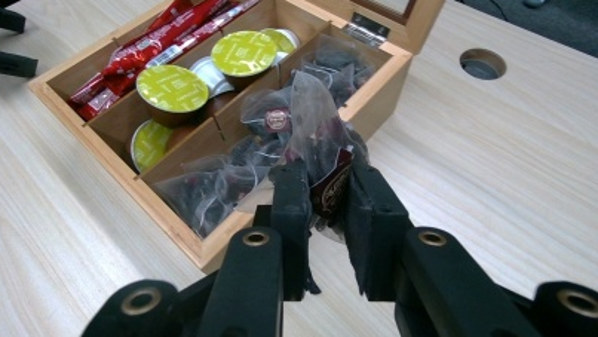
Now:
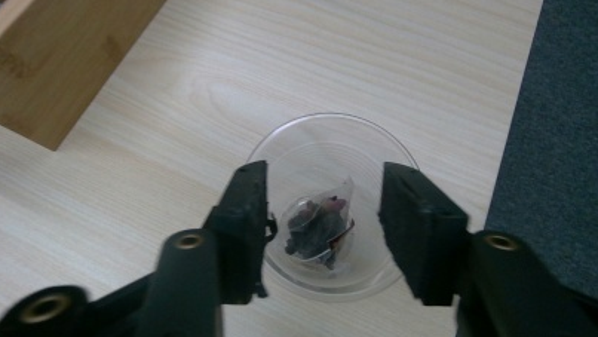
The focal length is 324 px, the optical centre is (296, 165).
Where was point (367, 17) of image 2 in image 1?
[539, 230]
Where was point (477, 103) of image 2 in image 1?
out of view
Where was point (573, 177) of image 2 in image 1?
out of view
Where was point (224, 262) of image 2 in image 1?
on the gripper
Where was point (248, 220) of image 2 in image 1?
on the gripper
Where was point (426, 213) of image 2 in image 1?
on the gripper
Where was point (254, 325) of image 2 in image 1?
out of view
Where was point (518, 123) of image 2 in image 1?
out of view
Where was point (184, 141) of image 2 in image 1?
[345, 317]
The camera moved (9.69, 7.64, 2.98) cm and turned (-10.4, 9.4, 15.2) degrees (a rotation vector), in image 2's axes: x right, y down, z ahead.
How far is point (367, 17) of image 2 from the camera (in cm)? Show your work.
Match in image 1: (539, 230)
Lens distortion: small
Corrected for the turn = (539, 230) rotated by (10.4, -9.4, -15.2) degrees = (464, 115)
Shift in y = 115 − 17 = 98 px
Pixels from centre = 115 − 165 = -50 px
Depth = (focal length × move down − pixels from centre × move ahead) ÷ shift = (324 × 7.64 − (-50) × 2.98) ÷ 98 = (2475.36 − (-149)) ÷ 98 = 2624.36 ÷ 98 = 26.8 cm
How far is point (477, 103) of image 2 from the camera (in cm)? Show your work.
Match in image 1: out of view, so can't triangulate
Depth ≈ 23.8 cm
